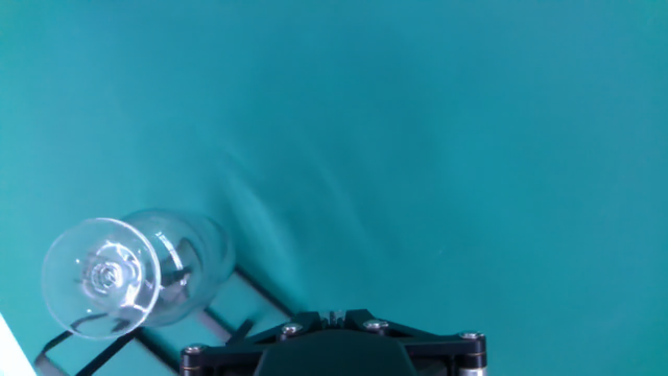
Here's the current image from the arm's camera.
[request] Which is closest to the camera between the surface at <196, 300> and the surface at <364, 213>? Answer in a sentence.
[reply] Weighing the surface at <196, 300> against the surface at <364, 213> for camera distance, the nearer is the surface at <196, 300>.
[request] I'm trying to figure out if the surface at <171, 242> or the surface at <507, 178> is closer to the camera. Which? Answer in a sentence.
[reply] In this photo, of the surface at <171, 242> and the surface at <507, 178>, the one closer to the camera is the surface at <171, 242>.
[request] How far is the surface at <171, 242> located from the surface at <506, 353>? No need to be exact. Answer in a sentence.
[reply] A string stretched from the surface at <171, 242> to the surface at <506, 353> would measure 30cm.
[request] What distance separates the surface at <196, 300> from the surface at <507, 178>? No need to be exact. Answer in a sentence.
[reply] As the crow flies, the surface at <196, 300> to the surface at <507, 178> is 27cm.
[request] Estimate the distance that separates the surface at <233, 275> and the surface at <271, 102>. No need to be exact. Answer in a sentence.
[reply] The surface at <233, 275> and the surface at <271, 102> sit about 16cm from each other.
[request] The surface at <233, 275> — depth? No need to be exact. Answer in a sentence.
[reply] The camera's distance to the surface at <233, 275> comes out to 44cm.
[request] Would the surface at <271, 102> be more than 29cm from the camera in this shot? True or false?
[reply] True.
